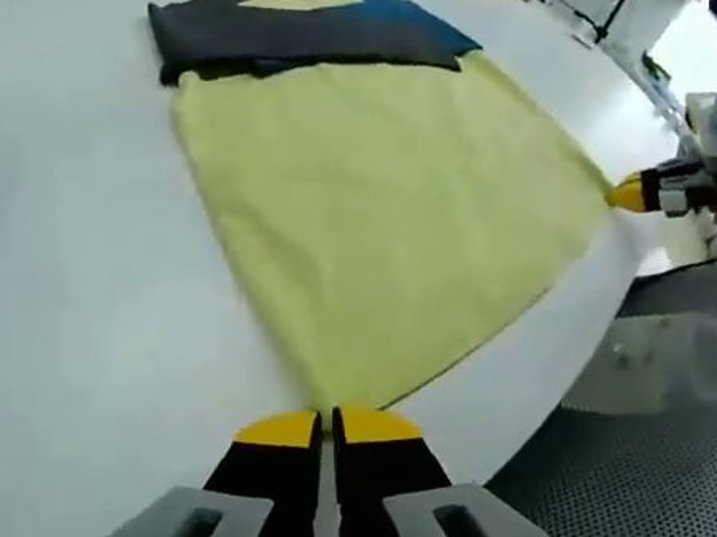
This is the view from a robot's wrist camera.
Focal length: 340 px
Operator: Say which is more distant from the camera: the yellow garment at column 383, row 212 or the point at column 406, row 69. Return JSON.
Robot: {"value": "point at column 406, row 69"}
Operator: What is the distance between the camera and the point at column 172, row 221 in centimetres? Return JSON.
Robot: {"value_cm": 14.4}
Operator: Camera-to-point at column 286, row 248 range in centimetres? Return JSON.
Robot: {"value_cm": 15.3}
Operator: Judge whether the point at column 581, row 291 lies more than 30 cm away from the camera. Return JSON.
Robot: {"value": false}
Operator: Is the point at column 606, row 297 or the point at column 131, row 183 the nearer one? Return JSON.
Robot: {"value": "point at column 131, row 183"}
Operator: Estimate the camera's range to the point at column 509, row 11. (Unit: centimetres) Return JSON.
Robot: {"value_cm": 60.5}
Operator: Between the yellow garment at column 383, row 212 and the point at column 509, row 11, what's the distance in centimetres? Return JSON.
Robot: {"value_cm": 83.7}
